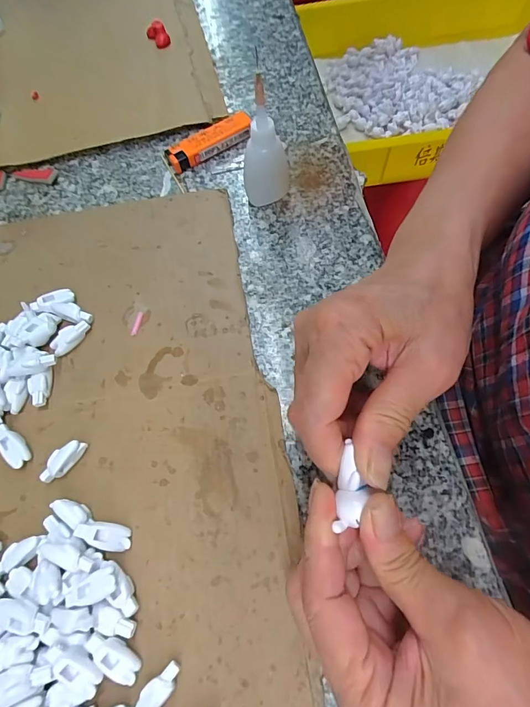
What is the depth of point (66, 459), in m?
0.221
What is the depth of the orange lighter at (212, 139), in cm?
32.6
